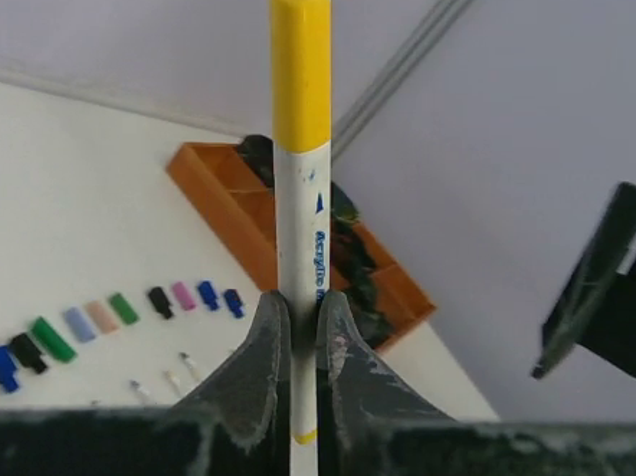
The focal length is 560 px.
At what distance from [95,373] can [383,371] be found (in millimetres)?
400

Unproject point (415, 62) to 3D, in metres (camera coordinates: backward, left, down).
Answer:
(-0.978, -0.170, -0.307)

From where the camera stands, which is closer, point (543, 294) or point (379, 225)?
point (543, 294)

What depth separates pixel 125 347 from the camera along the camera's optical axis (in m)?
0.473

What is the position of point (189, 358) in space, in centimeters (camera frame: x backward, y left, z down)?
(-50.7, 11.6, 10.9)

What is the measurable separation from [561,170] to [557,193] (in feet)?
0.115

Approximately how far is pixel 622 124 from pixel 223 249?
588mm

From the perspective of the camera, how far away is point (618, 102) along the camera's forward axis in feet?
2.621

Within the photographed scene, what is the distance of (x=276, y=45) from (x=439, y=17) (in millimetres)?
925

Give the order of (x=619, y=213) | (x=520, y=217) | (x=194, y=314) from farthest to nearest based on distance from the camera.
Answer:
(x=520, y=217), (x=194, y=314), (x=619, y=213)

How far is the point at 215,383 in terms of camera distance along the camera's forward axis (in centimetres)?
8.9

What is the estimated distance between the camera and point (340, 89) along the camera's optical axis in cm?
97.8

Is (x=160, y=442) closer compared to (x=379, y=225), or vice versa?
(x=160, y=442)

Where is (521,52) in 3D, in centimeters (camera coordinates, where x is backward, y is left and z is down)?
(-88.0, -32.2, -29.3)

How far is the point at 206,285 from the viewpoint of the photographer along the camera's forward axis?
0.587 metres

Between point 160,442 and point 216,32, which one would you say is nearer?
point 160,442

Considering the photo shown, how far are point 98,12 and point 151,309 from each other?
1.154ft

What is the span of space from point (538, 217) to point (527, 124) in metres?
0.148

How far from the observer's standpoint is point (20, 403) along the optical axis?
1.254 feet

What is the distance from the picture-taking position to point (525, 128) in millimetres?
874

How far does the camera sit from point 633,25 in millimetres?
789

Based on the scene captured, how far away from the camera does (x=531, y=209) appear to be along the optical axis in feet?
2.839

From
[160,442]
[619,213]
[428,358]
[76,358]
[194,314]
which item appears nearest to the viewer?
[160,442]
